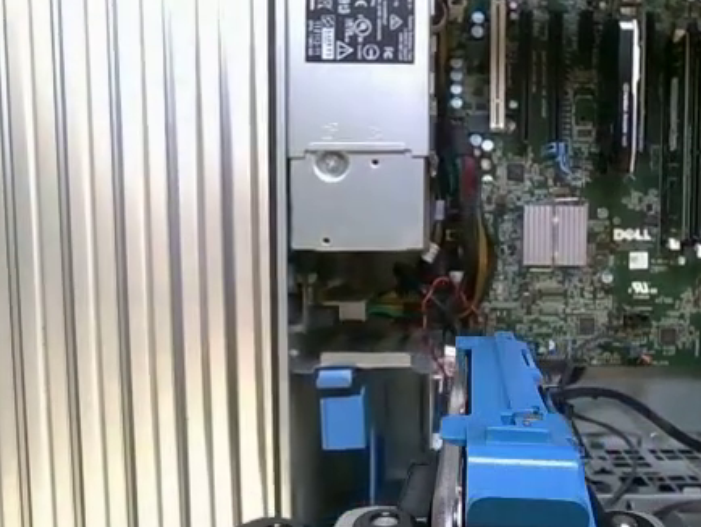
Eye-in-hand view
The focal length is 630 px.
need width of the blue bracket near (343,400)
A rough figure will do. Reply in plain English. The physical width of the blue bracket near (343,400) comes out to 22 mm.
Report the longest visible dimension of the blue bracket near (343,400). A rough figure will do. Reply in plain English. The physical length of the blue bracket near (343,400) comes to roughly 41 mm.
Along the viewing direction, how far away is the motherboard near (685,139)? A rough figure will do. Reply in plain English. The depth of the motherboard near (685,139) is 437 mm.
